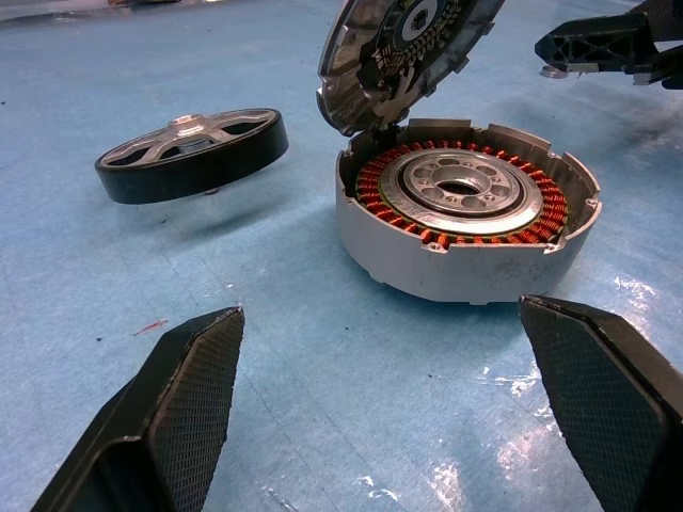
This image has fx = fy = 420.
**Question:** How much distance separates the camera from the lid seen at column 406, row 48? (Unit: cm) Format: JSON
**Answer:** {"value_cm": 15.4}

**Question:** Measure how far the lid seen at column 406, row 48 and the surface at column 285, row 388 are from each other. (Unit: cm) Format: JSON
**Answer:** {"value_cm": 12.7}

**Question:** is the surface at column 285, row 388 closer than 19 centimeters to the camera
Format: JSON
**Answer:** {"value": true}

